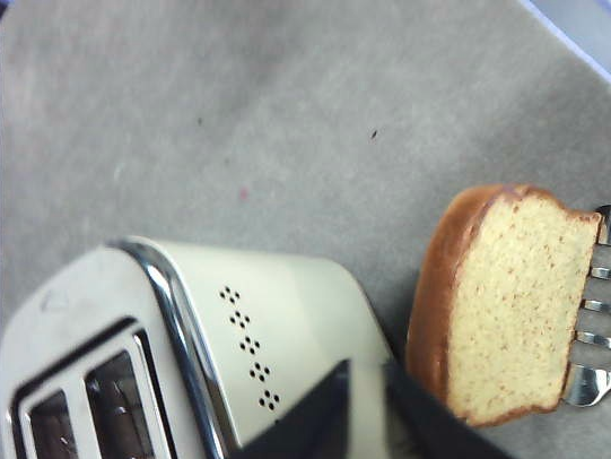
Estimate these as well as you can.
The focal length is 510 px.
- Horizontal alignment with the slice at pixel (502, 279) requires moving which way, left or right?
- Right.
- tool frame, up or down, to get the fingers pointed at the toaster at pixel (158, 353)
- Down.
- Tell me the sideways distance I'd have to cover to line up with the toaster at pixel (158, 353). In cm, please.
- 8.8 cm left.
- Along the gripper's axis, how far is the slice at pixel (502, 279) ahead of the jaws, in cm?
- 9.0 cm.
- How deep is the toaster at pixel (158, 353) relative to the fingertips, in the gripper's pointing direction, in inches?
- 3.1 in.
